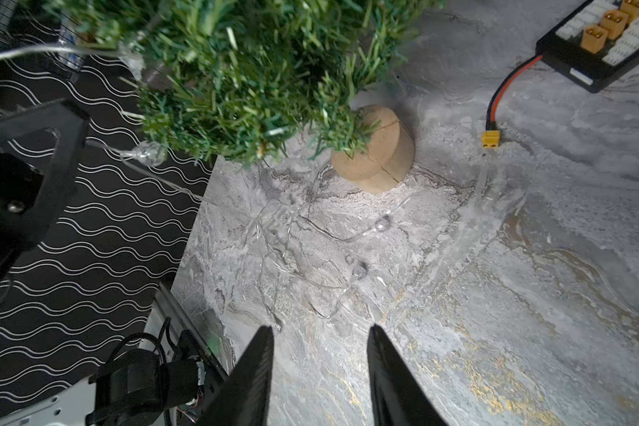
Tell me the distance between the camera and the black connector board near (592,70).
=> roughly 8.2 in
Relative to my fingertips, how far to the side is the black connector board near (592,70)?
=> right by 8.9 in
Find how much the black connector board near (592,70) is above or below the end effector axis, per the wrist camera.
=> up by 3.4 in
